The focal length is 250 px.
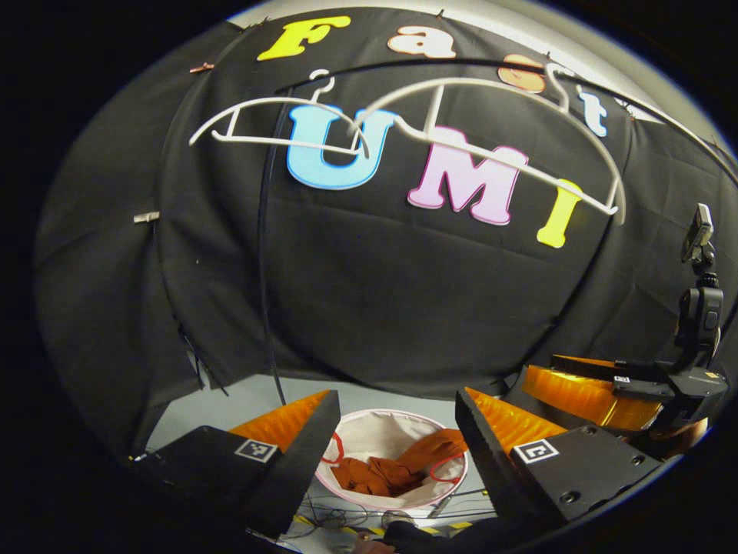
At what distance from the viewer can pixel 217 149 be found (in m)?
0.606

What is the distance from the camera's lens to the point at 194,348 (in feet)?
2.791

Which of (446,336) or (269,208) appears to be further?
(446,336)

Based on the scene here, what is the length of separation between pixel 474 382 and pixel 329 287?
0.850 m

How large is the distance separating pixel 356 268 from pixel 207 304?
25.65 inches

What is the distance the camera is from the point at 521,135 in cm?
53.3

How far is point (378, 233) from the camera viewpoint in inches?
28.24

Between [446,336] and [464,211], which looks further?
[446,336]

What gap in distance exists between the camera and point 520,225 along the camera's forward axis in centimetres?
65.0

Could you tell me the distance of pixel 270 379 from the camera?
113.1cm

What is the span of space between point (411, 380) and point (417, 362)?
0.144 m

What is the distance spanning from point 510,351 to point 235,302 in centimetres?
118.1

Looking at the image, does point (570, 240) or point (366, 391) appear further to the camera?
point (366, 391)

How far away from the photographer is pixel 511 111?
50.8cm

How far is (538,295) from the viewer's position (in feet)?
2.446

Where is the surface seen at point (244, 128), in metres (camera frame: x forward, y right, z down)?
(0.586, -0.425, -0.542)

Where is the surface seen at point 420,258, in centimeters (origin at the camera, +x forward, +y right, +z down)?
(74.6, 16.0, -6.7)

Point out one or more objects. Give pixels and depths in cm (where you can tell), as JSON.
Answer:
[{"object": "rust-orange clothes", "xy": [387, 469]}, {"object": "black pole", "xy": [260, 254], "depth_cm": 51.9}, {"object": "white laundry hamper", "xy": [375, 427]}, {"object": "grey floor", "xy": [233, 402], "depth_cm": 93.1}]
